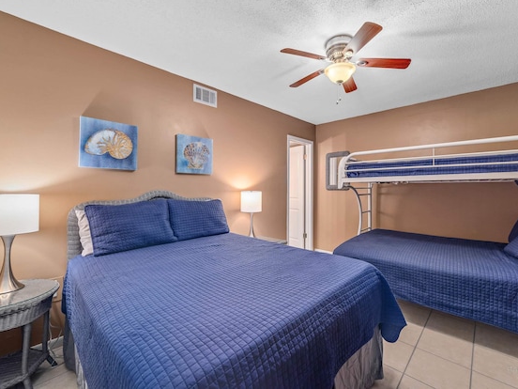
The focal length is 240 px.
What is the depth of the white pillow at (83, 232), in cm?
185.1
